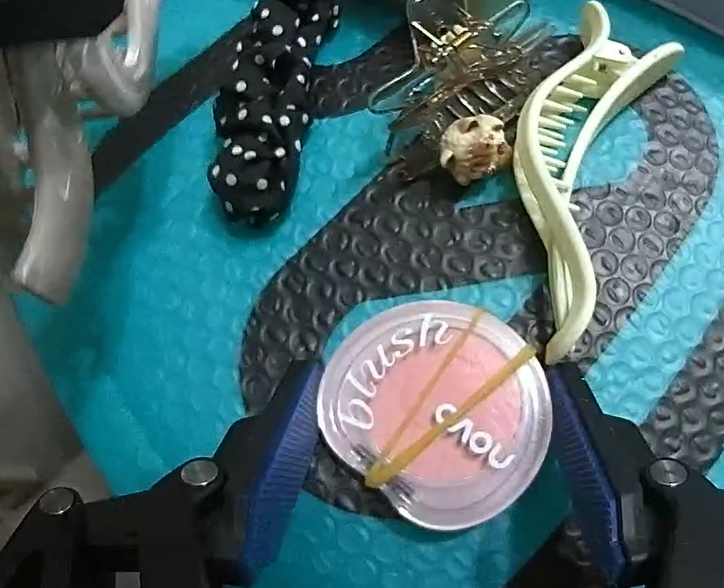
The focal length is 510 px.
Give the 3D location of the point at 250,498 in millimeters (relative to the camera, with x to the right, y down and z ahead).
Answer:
(-18, 33, 76)

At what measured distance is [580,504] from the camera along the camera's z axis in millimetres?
82

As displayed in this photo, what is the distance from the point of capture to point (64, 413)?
0.14m

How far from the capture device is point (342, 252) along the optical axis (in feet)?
0.44

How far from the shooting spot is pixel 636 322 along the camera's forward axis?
0.11 metres

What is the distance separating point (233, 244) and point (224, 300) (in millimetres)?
16

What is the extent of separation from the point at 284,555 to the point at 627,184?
13.2cm

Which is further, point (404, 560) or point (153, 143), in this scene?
point (153, 143)

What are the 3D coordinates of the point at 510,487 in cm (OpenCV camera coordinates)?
(3.1, 4.4, 10.5)

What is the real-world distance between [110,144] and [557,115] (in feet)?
0.49

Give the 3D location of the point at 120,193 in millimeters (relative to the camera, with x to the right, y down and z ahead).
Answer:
(-82, -31, 156)

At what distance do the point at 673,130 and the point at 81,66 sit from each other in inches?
6.12

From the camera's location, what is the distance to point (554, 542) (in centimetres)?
10.4

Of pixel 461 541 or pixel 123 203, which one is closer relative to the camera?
pixel 461 541

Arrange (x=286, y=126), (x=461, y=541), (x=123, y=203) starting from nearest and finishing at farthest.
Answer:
1. (x=461, y=541)
2. (x=286, y=126)
3. (x=123, y=203)

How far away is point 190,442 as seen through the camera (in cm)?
12.7

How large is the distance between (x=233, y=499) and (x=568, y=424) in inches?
2.54

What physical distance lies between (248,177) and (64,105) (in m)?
0.05

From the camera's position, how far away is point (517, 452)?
107 mm

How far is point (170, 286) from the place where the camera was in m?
0.14

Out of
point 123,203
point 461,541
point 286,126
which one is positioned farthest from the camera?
point 123,203

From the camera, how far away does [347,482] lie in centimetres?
11.7
